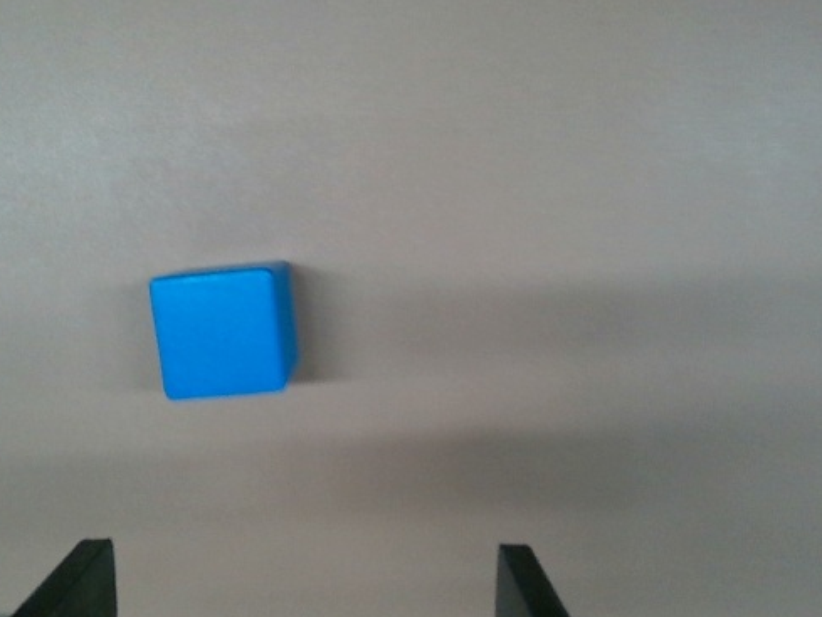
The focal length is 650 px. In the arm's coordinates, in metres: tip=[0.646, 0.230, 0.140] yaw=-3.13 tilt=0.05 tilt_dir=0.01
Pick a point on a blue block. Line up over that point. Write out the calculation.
Blue block: pixel (222, 333)
Spot straight below the gripper: (343, 417)
Gap right in the image ≈ -0.042 m
Gap up in the image ≈ 0.046 m
Image right, in the arm's axes = (cos(yaw), sin(yaw)) = (cos(-3.13), sin(-3.13)) = (-1.000, -0.012)
Image up, in the arm's axes = (-sin(yaw), cos(yaw)) = (0.012, -1.000)
Move = gap right × image right + gap up × image up = -0.042 × (-1.000, -0.012) + 0.046 × (0.012, -1.000) = (0.043, -0.045) m
New position = tip + move = (0.646, 0.230) + (0.043, -0.045) = (0.689, 0.185) m
Distance to move = √(0.043² + (-0.045)²) = 0.062 m
Already lined up (within 0.02 m)? 0.062 ≥ 0.02, so no
